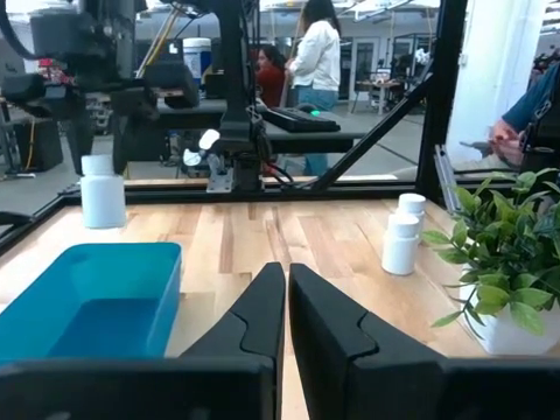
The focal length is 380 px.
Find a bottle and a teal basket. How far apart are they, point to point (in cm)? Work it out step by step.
Bottle: pixel (102, 184), depth ≈ 34.8 cm
Teal basket: pixel (93, 310), depth ≈ 43.6 cm
Gap across the image ≈ 14.6 cm
Depth gap = 43.6 - 34.8 = 8.8 cm
Straight-line distance = √(gap across the image² + depth gap²) = √(14.6² + 8.8²) = 17.0 cm
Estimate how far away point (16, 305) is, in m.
0.330
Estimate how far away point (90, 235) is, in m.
0.639
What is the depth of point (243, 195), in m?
0.767
